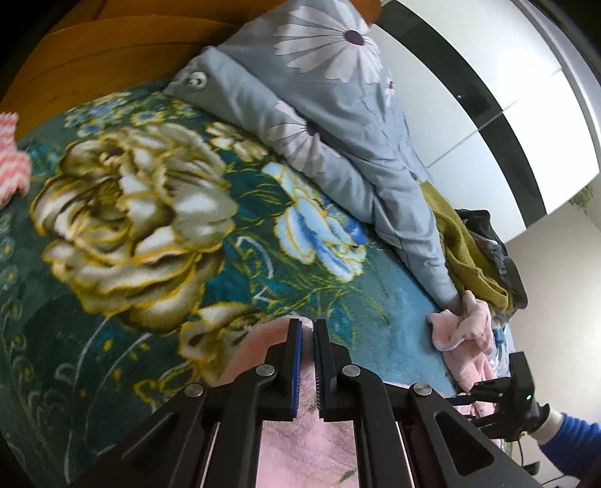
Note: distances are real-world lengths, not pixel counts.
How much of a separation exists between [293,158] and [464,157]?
159.0 centimetres

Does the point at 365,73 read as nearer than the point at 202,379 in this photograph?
No

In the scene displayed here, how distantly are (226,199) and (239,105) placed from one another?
0.14 m

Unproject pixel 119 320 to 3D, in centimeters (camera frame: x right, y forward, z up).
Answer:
(-12.2, 11.3, -3.8)

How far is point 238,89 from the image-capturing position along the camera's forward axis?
230 mm

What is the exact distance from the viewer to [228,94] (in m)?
0.23

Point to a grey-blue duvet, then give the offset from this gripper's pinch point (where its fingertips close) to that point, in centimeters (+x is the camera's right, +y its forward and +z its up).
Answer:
(338, 131), offset (4.9, 15.9, 22.3)

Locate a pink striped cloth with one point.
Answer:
(11, 165)

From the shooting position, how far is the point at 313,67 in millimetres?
237

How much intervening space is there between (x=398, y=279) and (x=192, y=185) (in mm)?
335

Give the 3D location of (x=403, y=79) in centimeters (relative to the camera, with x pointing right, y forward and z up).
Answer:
(63.0, 100.9, 116.7)

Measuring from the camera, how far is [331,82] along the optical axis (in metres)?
0.25

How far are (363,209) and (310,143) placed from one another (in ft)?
0.43

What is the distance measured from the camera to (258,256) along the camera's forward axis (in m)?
0.22

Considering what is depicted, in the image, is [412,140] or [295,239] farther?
[412,140]

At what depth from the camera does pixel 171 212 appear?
0.17 m

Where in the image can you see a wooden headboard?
(94,56)

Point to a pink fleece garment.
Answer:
(300, 451)

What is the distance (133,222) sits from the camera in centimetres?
14.5

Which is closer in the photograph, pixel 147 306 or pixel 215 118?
pixel 147 306

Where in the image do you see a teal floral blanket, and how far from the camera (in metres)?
[131,225], 0.143 metres

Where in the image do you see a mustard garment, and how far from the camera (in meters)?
[466, 255], 0.438 meters

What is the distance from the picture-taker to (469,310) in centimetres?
35.8
